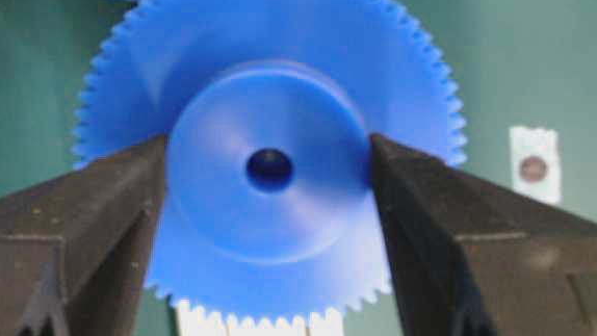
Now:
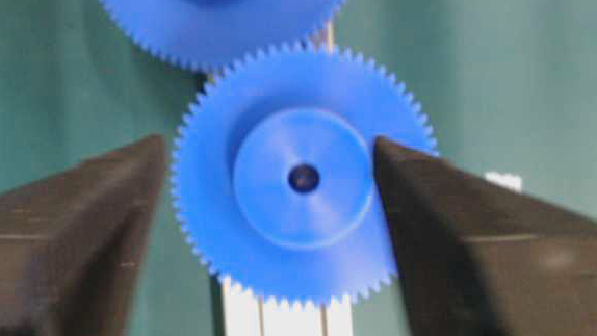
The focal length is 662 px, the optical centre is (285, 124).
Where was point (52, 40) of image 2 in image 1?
out of view
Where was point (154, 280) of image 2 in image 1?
hidden
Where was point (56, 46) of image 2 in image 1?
out of view
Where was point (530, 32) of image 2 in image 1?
out of view
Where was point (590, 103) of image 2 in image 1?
out of view
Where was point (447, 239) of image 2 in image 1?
on the gripper
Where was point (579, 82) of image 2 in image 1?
out of view
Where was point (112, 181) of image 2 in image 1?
on the gripper
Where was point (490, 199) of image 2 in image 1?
on the gripper
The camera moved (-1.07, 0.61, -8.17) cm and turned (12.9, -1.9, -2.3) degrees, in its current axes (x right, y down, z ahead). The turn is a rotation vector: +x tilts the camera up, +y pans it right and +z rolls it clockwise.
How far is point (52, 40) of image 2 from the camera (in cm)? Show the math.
Same point in image 1: out of view, so can't triangulate
Estimated depth ≈ 33.0 cm
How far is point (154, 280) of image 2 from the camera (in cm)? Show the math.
Same point in image 1: hidden, so can't triangulate
Estimated depth ≈ 32.1 cm
